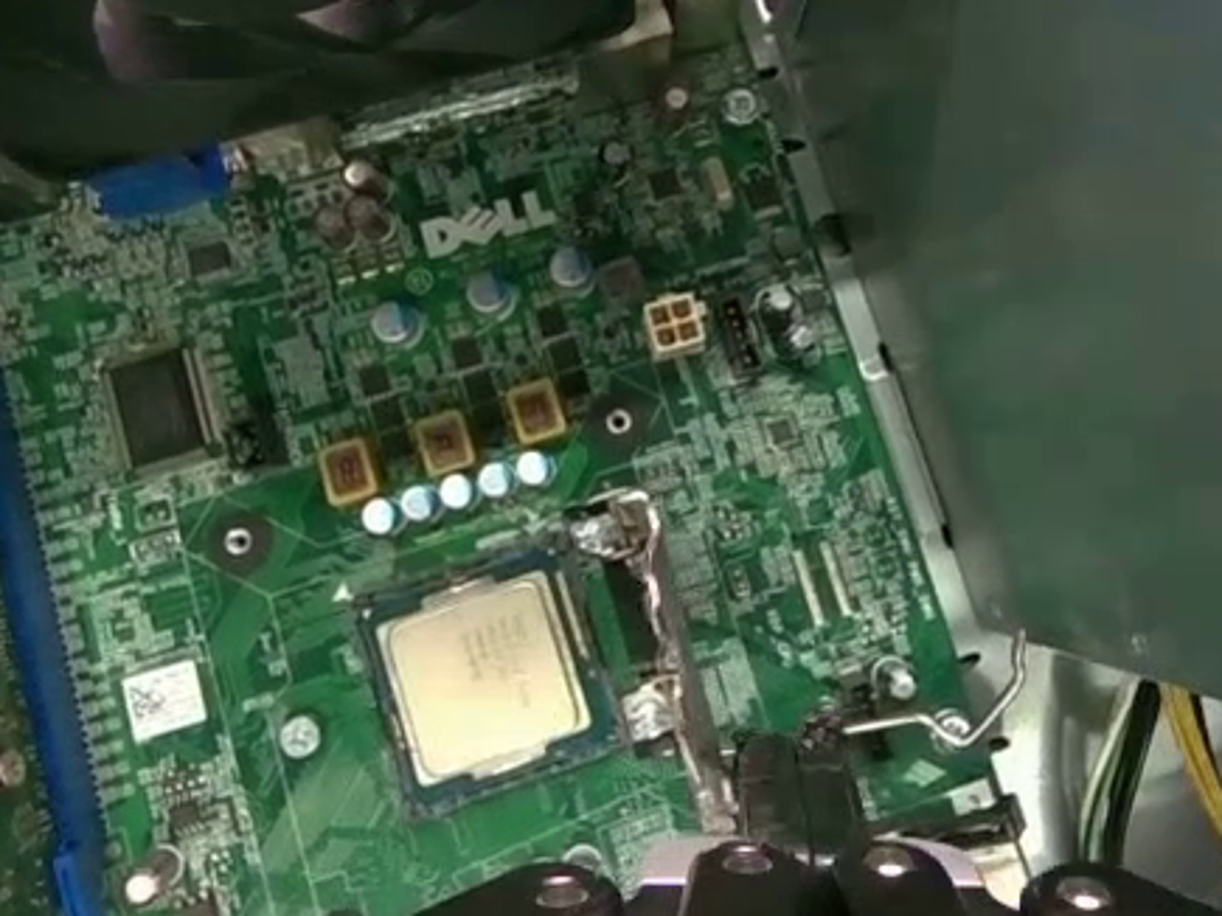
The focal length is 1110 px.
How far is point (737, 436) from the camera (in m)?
0.224
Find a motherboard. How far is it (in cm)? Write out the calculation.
Pixel: (436, 479)
Edges: (11, 620), (869, 405)
Size in pixels = √((869 − 11)² + (620 − 405)²) = 885 px
Physical size ≈ 16.3 cm
Depth = focal length × physical size / size in pixels = 1110 × 16.3 / 885 = 20.4 cm
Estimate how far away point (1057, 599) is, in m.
0.182
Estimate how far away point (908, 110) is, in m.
0.183
